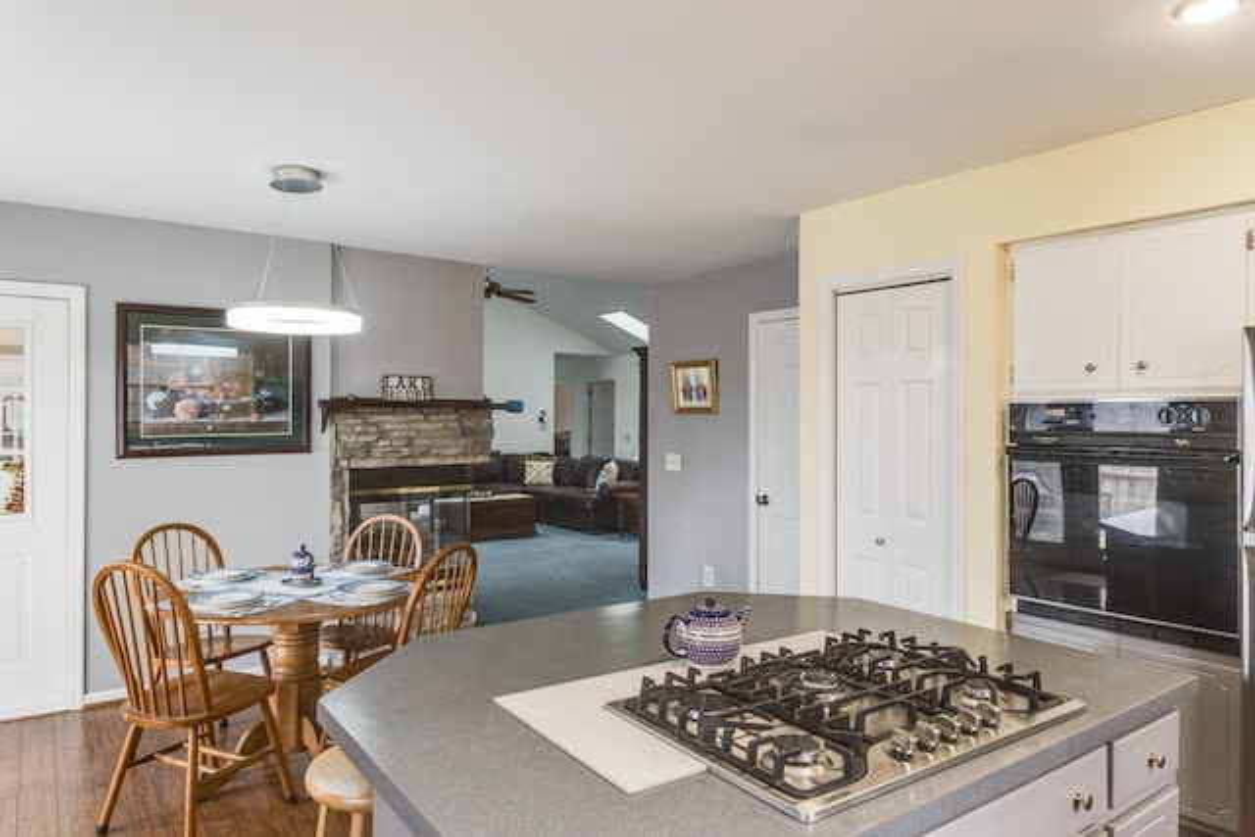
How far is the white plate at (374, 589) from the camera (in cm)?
311.7
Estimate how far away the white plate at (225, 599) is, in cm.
292.8
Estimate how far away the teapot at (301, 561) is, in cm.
328.7
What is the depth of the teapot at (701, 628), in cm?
161.4
